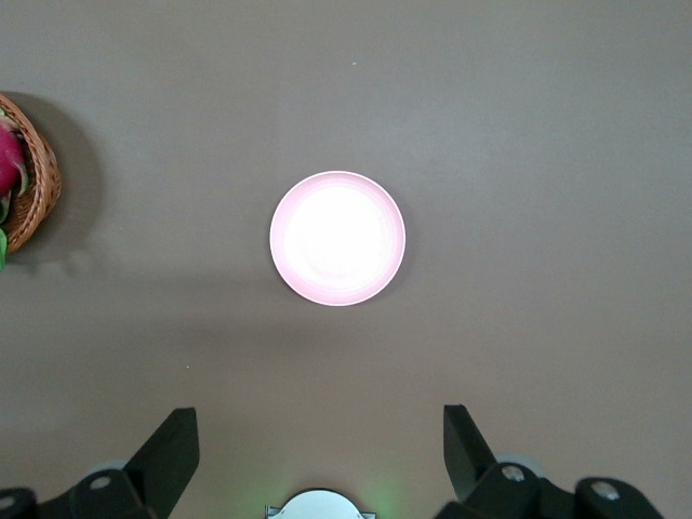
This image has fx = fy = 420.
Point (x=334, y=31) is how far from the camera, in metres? roughly 0.584 m
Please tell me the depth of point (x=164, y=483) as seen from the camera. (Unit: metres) roughly 0.122 m
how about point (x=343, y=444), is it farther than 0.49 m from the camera yep
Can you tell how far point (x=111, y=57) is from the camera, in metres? roughly 0.593 m
